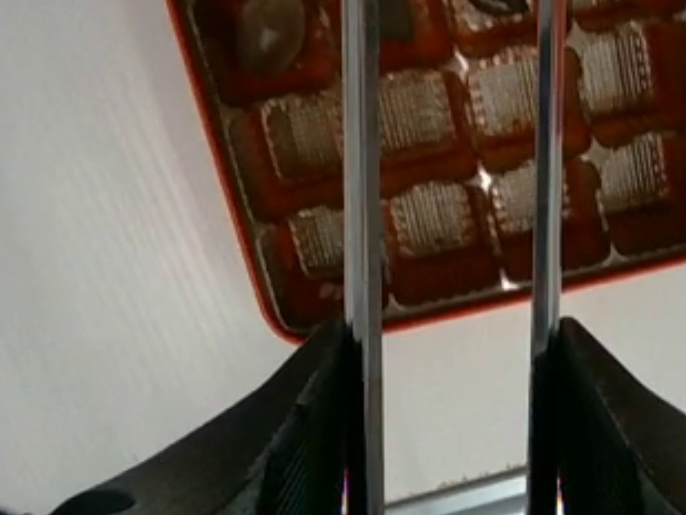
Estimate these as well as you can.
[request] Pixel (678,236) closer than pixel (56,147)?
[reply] Yes.
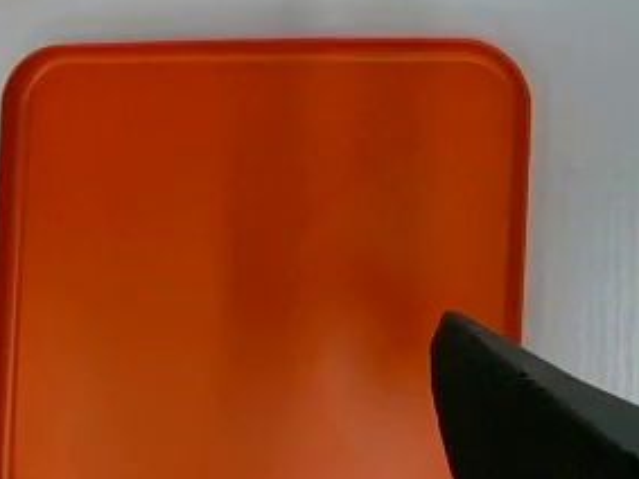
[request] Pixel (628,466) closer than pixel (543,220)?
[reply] Yes.
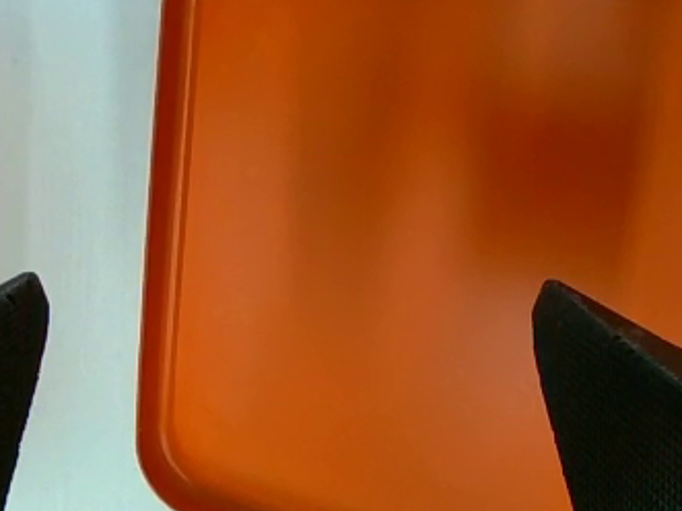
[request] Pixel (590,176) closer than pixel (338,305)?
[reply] Yes.
